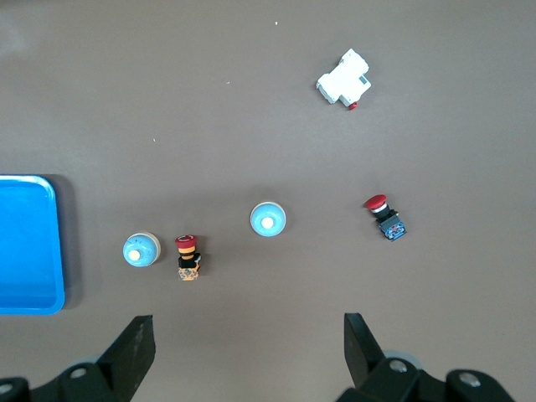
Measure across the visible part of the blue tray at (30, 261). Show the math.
Real size ≈ 26.3 cm
Edge pixels: (32, 176), (32, 314)
Apparent size = 314 − 176 = 138 px
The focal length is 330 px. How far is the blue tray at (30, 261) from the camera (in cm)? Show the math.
Distance from the camera = focal length × real size / apparent size = 330 × 26.3 / 138 = 62.9 cm
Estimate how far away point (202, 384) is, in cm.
64.8
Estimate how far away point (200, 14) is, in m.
0.55
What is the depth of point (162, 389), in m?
0.65
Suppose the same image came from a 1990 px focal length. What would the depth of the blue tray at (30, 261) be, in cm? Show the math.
Distance from the camera = focal length × real size / apparent size = 1990 × 26.3 / 138 = 379.3 cm
